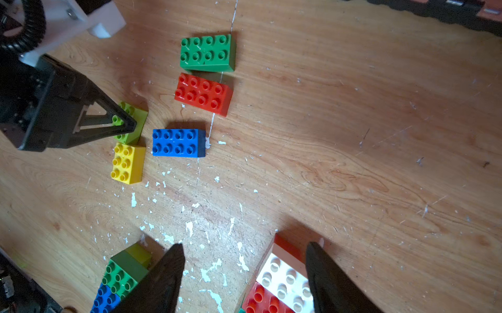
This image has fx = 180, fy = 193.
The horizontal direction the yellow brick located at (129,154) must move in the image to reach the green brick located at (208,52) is right.
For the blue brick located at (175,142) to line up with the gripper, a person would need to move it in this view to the right.
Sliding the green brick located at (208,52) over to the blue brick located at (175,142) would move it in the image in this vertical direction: down.
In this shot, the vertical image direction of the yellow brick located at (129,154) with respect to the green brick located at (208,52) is down.
